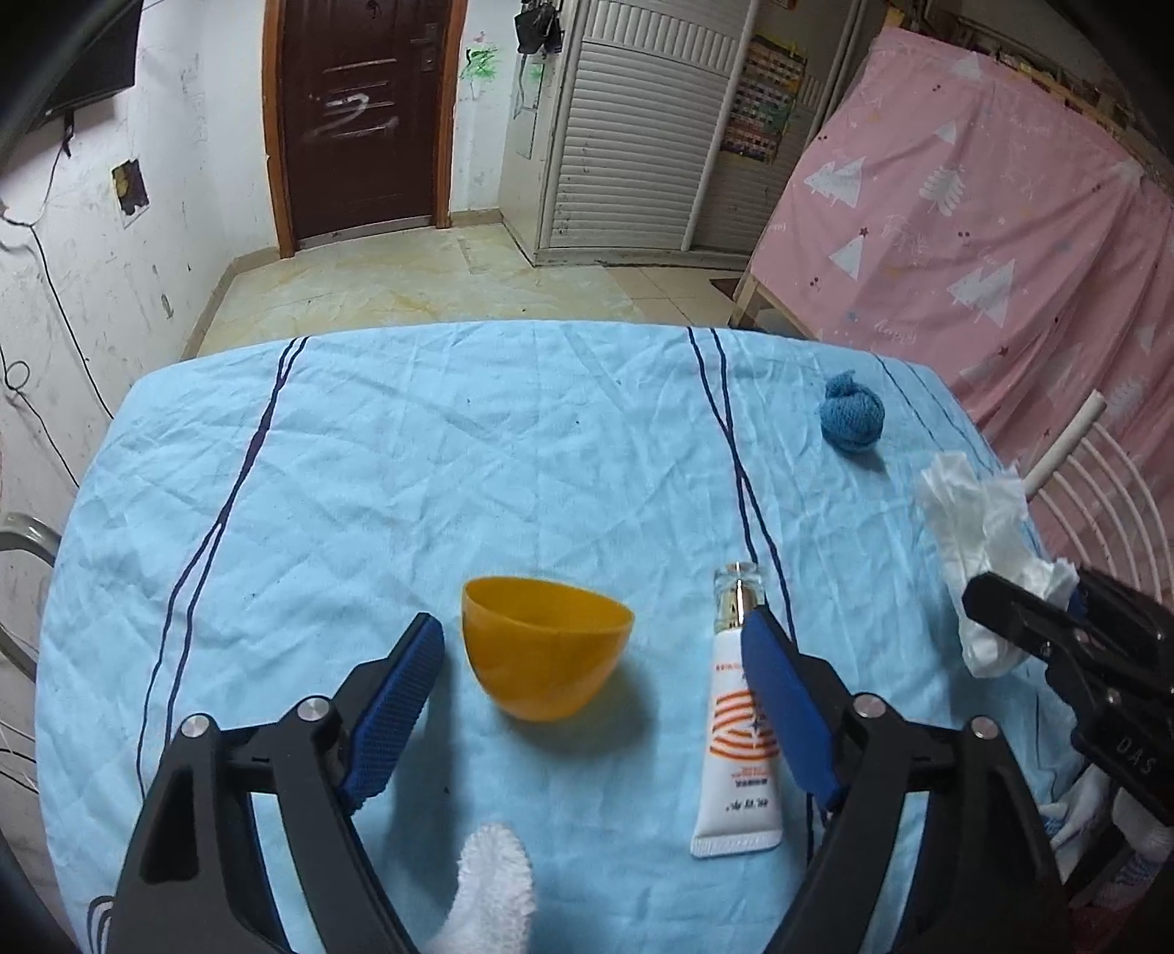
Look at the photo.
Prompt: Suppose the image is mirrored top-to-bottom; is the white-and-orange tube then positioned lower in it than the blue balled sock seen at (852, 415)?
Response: no

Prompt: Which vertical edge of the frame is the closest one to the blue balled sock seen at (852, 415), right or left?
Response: right

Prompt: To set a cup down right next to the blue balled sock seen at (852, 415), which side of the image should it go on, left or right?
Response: right

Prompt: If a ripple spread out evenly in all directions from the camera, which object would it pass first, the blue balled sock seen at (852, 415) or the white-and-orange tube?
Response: the white-and-orange tube

